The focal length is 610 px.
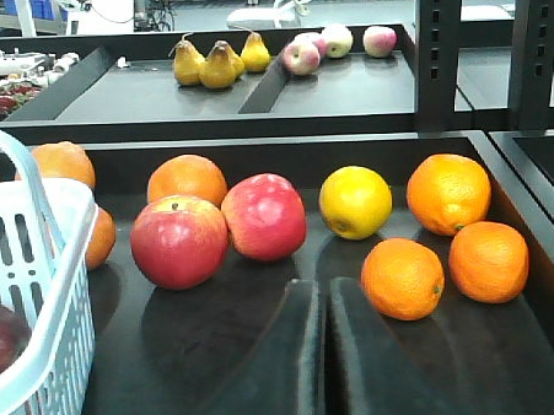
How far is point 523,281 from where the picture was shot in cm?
55.4

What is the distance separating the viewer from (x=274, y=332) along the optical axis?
0.096m

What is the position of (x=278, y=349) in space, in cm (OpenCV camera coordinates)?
(0.0, 2.1, 9.0)

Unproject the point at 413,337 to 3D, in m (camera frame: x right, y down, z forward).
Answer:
(0.122, 0.116, 0.542)

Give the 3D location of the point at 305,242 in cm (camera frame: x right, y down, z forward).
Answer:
(3.3, 4.1, 70.7)

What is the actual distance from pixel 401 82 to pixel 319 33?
0.312 m

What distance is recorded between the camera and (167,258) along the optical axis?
23.54 inches

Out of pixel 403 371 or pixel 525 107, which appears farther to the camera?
pixel 525 107

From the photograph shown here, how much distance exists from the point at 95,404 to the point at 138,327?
9.8 cm

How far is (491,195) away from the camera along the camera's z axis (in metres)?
0.677

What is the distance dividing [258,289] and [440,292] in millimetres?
186

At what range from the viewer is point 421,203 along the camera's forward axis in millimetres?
676

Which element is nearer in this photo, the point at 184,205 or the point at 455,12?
the point at 184,205

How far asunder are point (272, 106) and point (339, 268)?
619mm

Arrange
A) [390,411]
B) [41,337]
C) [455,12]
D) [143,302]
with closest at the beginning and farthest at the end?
[390,411] < [41,337] < [143,302] < [455,12]

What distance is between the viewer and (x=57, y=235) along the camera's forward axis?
0.420m

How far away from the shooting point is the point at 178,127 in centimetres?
93.0

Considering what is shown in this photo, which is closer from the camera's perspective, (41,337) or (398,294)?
(41,337)

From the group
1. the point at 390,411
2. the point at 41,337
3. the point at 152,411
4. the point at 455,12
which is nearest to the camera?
the point at 390,411

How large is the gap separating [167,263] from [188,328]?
66mm

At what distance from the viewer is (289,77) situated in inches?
54.08

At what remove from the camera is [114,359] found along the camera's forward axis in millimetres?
551

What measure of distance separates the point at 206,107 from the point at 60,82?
32.8 cm
